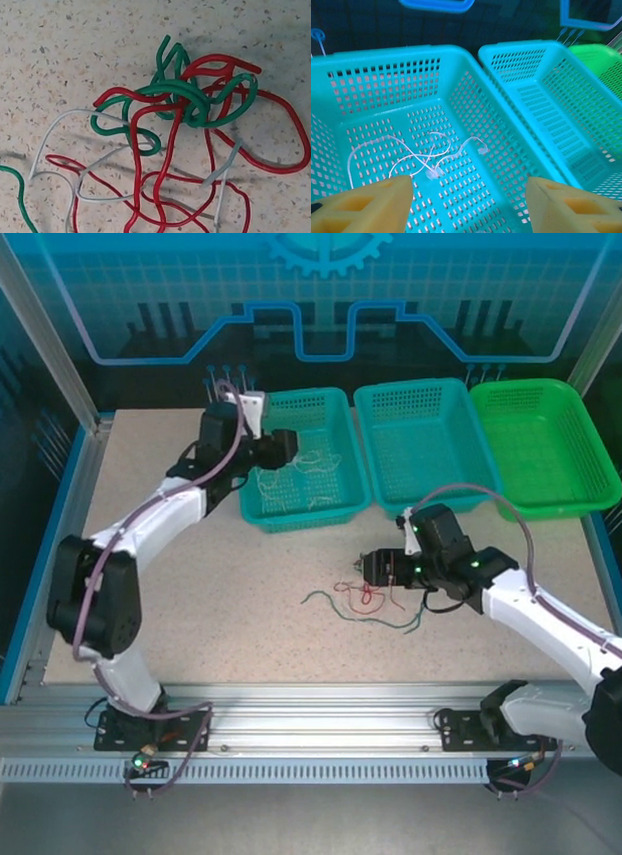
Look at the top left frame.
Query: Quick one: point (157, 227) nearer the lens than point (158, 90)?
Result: No
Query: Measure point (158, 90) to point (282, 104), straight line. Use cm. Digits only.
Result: 6.4
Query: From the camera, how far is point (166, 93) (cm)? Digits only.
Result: 18.8
